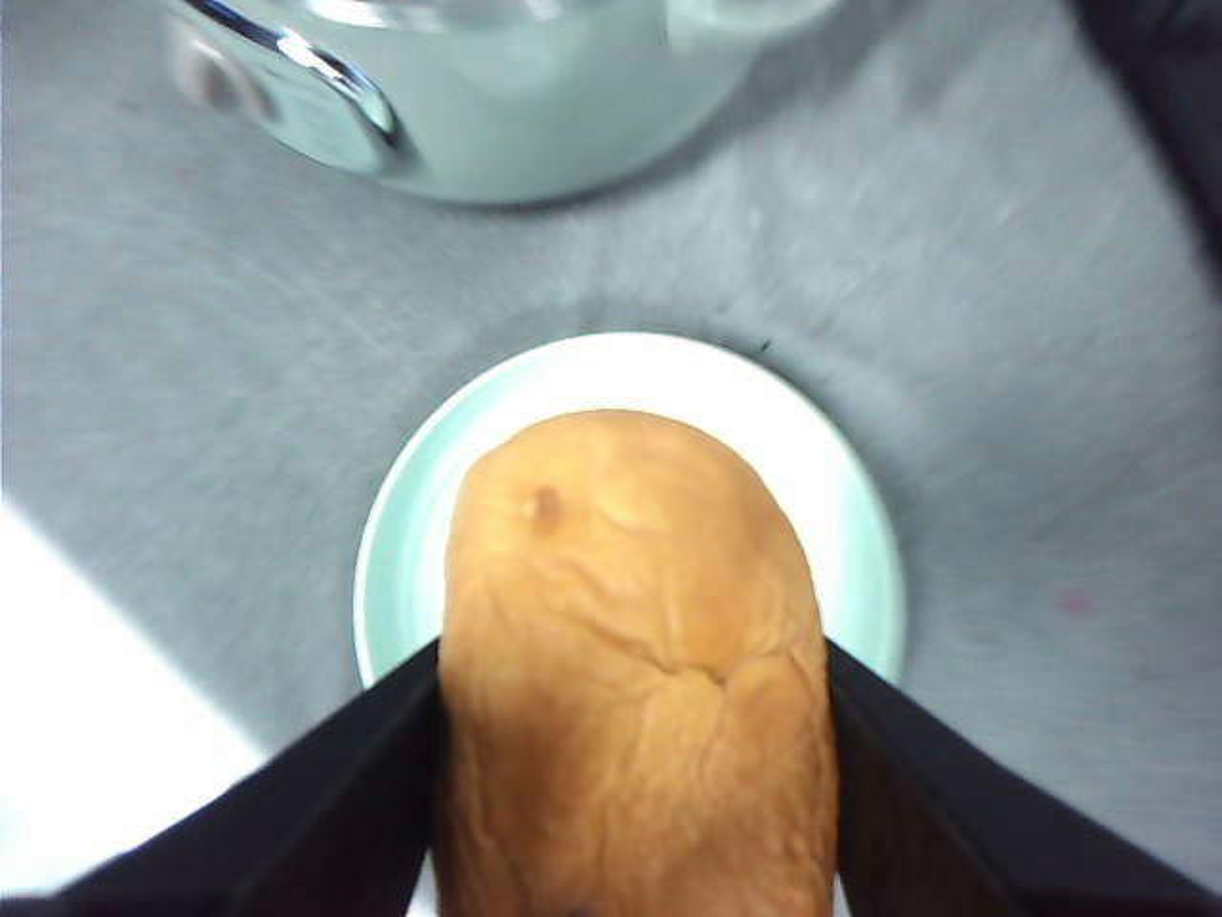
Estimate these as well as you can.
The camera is 351 millimetres above the counter.
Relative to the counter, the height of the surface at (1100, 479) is 0 millimetres.
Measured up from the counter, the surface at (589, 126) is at 73 millimetres.
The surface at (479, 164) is 62 millimetres above the counter.
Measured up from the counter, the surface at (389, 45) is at 121 millimetres.
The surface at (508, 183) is 46 millimetres above the counter.
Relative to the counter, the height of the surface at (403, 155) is 69 millimetres.
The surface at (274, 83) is 96 millimetres above the counter.
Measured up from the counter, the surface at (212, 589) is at 0 millimetres.
